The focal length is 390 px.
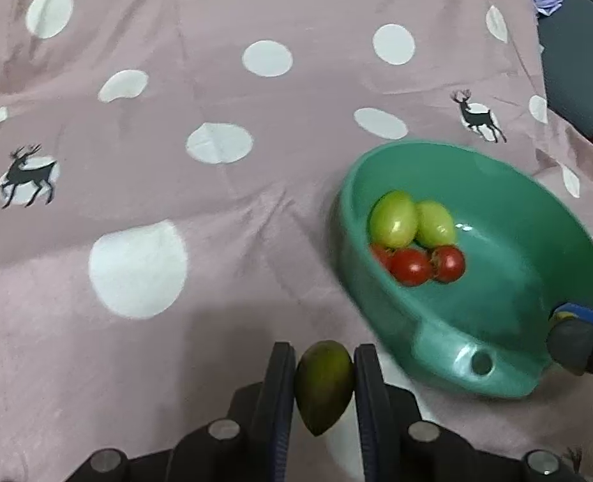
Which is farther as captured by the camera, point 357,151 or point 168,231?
point 357,151

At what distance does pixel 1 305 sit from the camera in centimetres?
20.4

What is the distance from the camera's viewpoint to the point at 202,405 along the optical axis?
0.677ft

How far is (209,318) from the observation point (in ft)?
0.81

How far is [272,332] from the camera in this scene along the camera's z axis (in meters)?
0.23

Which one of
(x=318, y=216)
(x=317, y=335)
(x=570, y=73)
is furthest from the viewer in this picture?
(x=570, y=73)

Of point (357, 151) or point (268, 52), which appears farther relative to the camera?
point (268, 52)

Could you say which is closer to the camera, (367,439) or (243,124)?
(367,439)

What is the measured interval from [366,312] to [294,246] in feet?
0.22

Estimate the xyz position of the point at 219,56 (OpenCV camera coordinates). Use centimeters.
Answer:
(-11.0, -25.5, 49.3)

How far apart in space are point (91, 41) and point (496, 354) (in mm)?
565

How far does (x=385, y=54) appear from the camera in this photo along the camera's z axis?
55.1 centimetres

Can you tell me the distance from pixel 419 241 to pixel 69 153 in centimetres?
35.1

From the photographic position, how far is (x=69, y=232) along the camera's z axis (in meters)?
0.28

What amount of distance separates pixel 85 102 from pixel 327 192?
34.0cm

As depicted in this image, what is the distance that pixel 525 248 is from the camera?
1.017ft

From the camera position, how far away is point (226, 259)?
271mm

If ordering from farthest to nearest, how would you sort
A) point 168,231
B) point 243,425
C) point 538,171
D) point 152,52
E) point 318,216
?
point 538,171 → point 152,52 → point 318,216 → point 168,231 → point 243,425

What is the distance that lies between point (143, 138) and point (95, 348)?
237 millimetres

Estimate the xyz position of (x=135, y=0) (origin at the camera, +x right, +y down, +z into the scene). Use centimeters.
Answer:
(-22.9, -33.1, 43.5)

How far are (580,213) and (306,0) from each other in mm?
519

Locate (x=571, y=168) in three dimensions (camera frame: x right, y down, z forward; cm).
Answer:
(48.4, -13.5, 56.3)

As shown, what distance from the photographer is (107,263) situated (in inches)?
9.47
